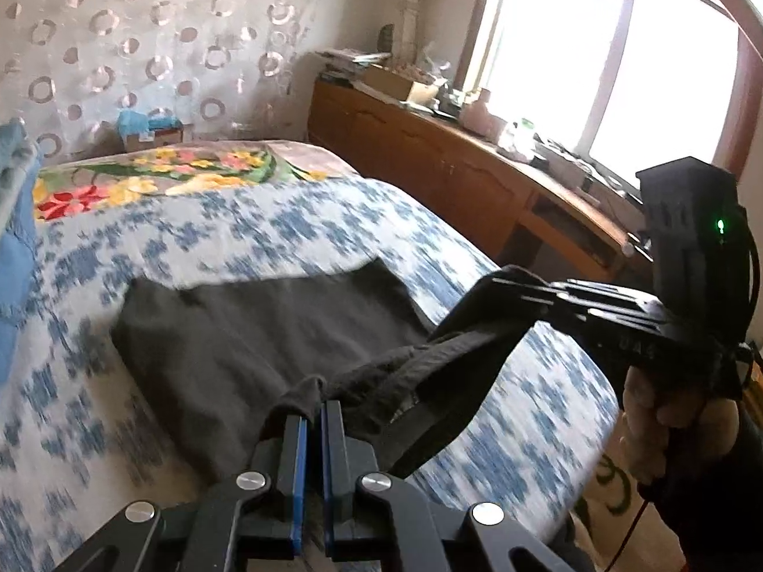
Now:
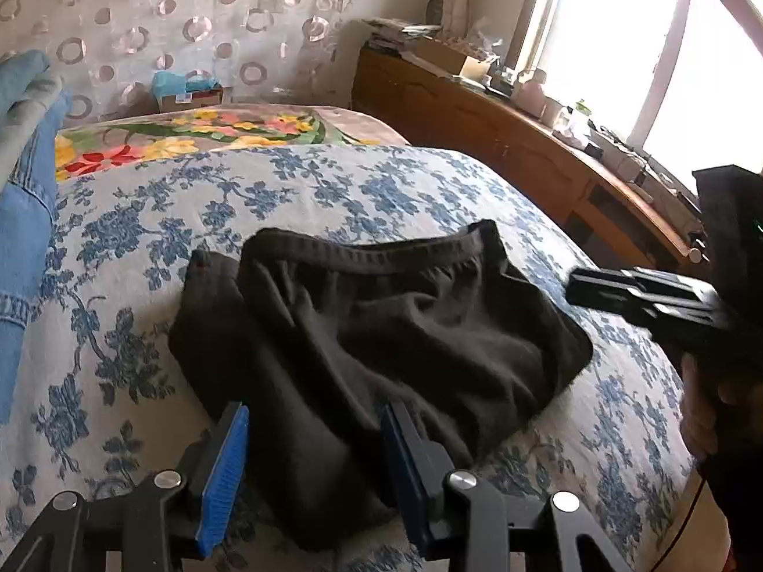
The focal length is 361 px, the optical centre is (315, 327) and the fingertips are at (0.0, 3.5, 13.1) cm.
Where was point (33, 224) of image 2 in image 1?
[22, 259]
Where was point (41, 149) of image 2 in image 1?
[24, 201]
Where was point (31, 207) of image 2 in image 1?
[20, 247]
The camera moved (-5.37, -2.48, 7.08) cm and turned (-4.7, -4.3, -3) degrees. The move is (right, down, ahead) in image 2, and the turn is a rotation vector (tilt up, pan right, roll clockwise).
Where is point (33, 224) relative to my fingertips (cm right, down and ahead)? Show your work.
In image 1: (22, 259)
Lens distortion: too large to triangulate
Estimated depth ≈ 13.4 cm
Right of the camera ≈ -14.1 cm
Down from the camera ≈ -5.2 cm
From the fingertips = (right, down, depth) − fingertips = (-14.1, -5.2, 13.4) − (0.0, 3.5, 13.1) = (-14.1, -8.7, 0.3) cm
Is that point where the fingertips would close? no
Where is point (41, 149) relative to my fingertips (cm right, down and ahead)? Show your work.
In image 1: (24, 201)
Lens distortion: too large to triangulate
Estimated depth ≈ 14.8 cm
Right of the camera ≈ -16.3 cm
Down from the camera ≈ -10.6 cm
From the fingertips = (right, down, depth) − fingertips = (-16.3, -10.6, 14.8) − (0.0, 3.5, 13.1) = (-16.3, -14.1, 1.7) cm
Is that point where the fingertips would close? no
